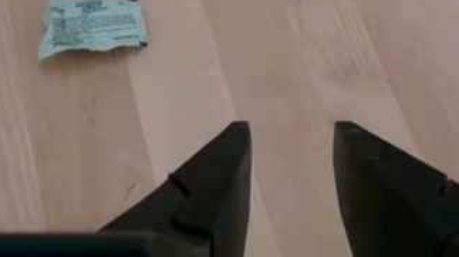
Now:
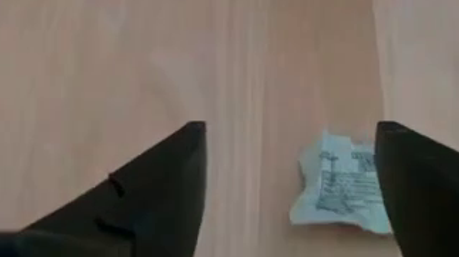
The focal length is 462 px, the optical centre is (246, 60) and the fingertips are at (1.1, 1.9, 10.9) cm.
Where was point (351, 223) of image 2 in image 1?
[81, 48]
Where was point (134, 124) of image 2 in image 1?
out of view
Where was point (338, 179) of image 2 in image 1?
[68, 23]
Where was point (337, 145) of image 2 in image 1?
[64, 1]
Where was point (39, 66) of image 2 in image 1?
out of view
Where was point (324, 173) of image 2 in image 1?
[55, 20]
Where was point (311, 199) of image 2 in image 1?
[49, 39]
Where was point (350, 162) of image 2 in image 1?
[75, 10]
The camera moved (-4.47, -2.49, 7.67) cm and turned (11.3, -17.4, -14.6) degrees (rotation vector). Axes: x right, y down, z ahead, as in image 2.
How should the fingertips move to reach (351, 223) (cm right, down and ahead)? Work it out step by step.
Same point in image 1: (81, 48)
Lens distortion: small
Corrected for the turn = (81, 48) rotated by (-11.3, 17.4, 14.6) degrees = (223, 116)
Disparity in x = 223 - 351 = -128 px
Pixels from centre = 223 - 246 = -23 px
Depth = (focal length · move right - pixels from centre · move ahead) / disparity = (462 · (-4.47) - (-23) · 7.67) / (-128) = (-2065.14 - (-176.41)) / (-128) = -1888.73 / (-128) = 14.8 cm
Right of the camera = (x - centre x) · depth / focal length = (351 - 246) · 14.8 / 462 = 3.4 cm
Down from the camera = (y - centre y) · depth / focal length = (223 - 60) · 14.8 / 462 = 5.2 cm
Offset = (right, down, depth) - fingertips = (3.4, 5.2, 14.8) - (1.1, 1.9, 10.9) = (2.3, 3.3, 3.9) cm
Between the fingers? no
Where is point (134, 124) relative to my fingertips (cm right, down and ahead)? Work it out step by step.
Same point in image 1: out of view, so can't triangulate
Depth ≈ 16.3 cm
Right of the camera = (x - centre x) · depth / focal length = (134 - 246) · 16.3 / 462 = -4.0 cm
Down from the camera = (y - centre y) · depth / focal length = (124 - 60) · 16.3 / 462 = 2.3 cm
Offset = (right, down, depth) - fingertips = (-4.0, 2.3, 16.3) - (1.1, 1.9, 10.9) = (-5.1, 0.4, 5.4) cm
Between the fingers? no
